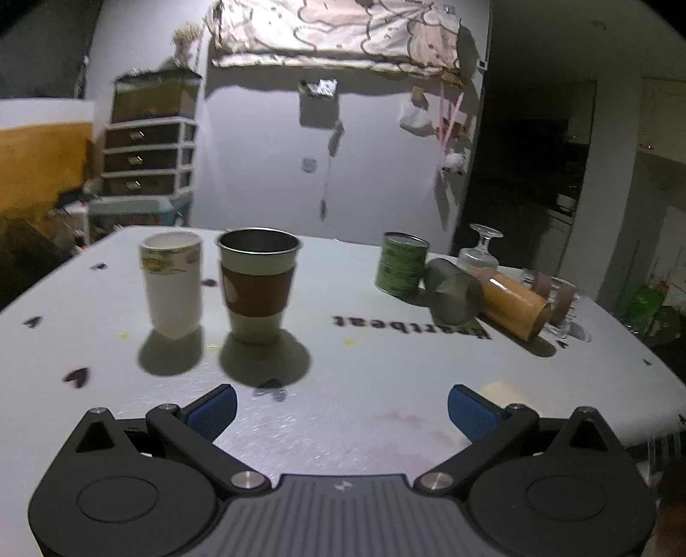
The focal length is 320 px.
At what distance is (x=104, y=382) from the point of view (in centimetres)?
21.9

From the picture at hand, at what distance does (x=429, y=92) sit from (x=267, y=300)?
3.823ft

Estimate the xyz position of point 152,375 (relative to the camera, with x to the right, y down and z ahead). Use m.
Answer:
(-0.169, 0.056, 0.245)

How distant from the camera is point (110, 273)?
397 millimetres

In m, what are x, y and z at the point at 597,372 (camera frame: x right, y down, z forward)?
(0.376, 0.088, 0.354)

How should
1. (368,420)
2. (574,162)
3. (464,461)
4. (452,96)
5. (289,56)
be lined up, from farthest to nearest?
(574,162)
(452,96)
(289,56)
(368,420)
(464,461)

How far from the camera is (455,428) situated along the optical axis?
250 millimetres

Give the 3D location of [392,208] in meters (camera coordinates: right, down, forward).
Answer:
(0.200, -0.417, 1.229)

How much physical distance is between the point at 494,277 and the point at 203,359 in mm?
394

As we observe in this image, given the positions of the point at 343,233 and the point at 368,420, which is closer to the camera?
the point at 368,420

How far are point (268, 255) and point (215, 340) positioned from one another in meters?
0.11

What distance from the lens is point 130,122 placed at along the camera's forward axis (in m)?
0.77

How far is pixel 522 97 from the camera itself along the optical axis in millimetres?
2084

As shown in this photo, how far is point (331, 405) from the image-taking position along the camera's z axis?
0.843 ft

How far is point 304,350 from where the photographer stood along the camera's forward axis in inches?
12.61

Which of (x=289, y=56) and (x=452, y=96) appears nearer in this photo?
(x=289, y=56)

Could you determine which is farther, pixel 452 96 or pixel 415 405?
pixel 452 96

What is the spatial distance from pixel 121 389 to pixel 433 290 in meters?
0.39

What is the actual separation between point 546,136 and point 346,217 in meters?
2.00

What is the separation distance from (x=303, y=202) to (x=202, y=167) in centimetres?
43.7

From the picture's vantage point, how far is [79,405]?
18.9 centimetres

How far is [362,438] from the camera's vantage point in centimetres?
23.1

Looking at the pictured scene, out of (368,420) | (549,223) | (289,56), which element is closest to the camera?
(368,420)
